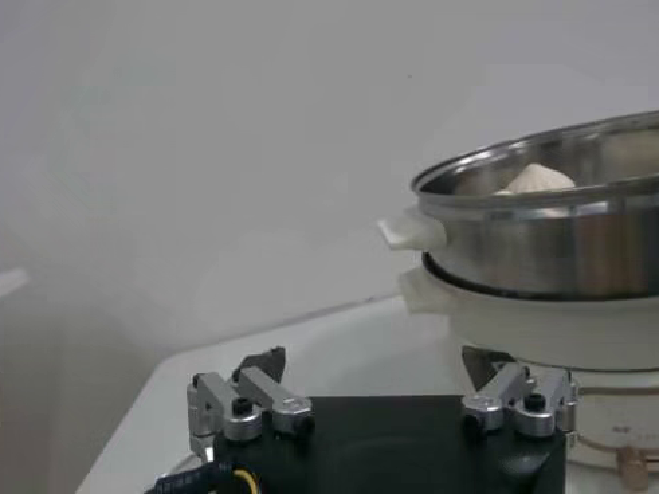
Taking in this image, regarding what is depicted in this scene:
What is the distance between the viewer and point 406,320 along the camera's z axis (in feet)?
2.039

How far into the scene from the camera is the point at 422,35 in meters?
0.617

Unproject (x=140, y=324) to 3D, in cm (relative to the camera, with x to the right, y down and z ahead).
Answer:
(-30.1, 12.3, 71.7)

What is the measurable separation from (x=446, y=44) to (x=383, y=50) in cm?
9.1

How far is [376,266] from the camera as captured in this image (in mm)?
706

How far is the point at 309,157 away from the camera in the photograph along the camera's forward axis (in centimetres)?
65.7

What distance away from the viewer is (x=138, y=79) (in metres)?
0.620

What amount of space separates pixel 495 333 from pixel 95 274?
0.610 metres

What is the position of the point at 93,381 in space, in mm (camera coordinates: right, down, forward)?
(-389, 223, 742)

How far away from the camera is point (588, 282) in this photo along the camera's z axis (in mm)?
258

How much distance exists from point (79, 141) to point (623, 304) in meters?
0.680

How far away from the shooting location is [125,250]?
26.94 inches

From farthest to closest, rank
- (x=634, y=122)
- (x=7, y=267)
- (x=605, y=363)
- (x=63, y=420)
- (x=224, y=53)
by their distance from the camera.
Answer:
(x=63, y=420) → (x=7, y=267) → (x=224, y=53) → (x=634, y=122) → (x=605, y=363)

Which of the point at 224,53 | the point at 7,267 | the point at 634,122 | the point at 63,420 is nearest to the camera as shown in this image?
the point at 634,122

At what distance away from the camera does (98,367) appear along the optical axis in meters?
0.735

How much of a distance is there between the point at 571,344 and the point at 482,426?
0.164 metres

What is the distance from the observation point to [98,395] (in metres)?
0.750

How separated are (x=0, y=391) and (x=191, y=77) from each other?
1.954ft

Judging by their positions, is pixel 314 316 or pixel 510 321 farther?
pixel 314 316

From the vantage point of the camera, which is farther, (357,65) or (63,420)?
(63,420)

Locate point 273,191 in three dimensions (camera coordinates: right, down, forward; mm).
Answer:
(-83, -83, 668)

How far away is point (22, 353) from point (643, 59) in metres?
1.075

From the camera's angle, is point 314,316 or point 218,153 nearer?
point 218,153
